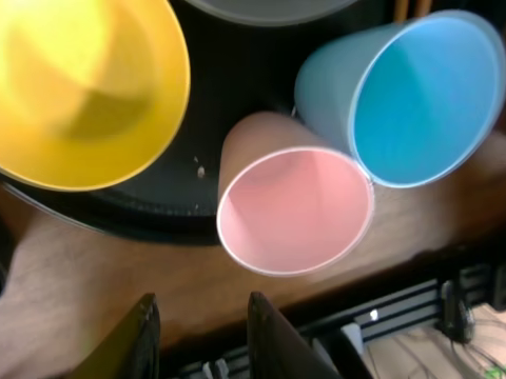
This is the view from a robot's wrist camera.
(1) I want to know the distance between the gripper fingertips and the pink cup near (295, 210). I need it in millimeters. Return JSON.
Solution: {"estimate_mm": 127}
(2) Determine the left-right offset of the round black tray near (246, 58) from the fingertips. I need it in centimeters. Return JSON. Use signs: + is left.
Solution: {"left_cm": -2.5}
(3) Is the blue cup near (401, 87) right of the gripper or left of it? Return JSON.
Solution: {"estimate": "right"}
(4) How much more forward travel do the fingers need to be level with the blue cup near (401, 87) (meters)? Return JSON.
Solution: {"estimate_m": 0.128}
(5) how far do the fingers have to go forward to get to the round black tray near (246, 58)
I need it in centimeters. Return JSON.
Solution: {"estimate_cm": 15.9}
